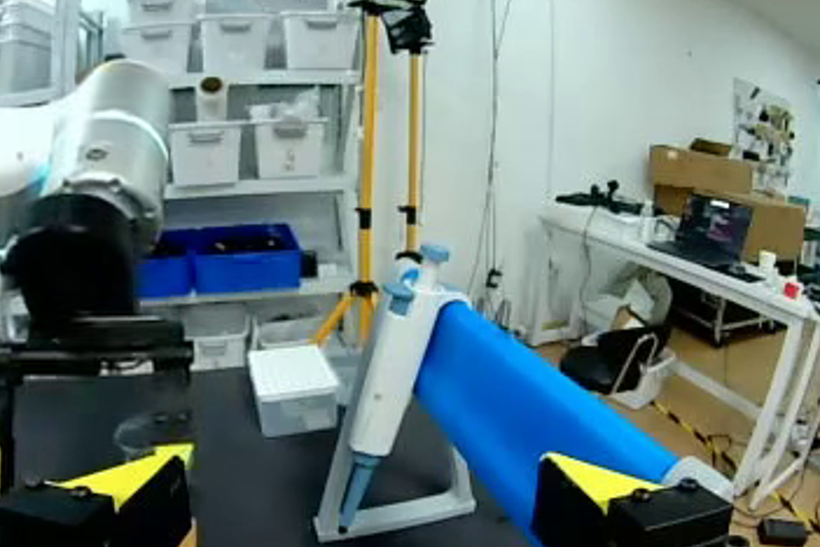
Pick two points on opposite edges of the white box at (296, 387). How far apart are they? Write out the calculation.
Real span ~ 10.9 cm
Opposite edges: (253, 394), (339, 382)
Span in the image = sqrt((339 - 253)**2 + (394 - 382)**2) = 87 px
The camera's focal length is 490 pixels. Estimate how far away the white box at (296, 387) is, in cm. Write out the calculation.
Depth = focal length * real span / span in the image = 490 * 10.9 / 87 = 61.4 cm
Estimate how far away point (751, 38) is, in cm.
288.7
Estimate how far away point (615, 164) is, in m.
2.81
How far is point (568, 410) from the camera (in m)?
0.19
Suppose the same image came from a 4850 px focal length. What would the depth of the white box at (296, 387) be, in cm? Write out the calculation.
Depth = focal length * real span / span in the image = 4850 * 10.9 / 87 = 607.6 cm
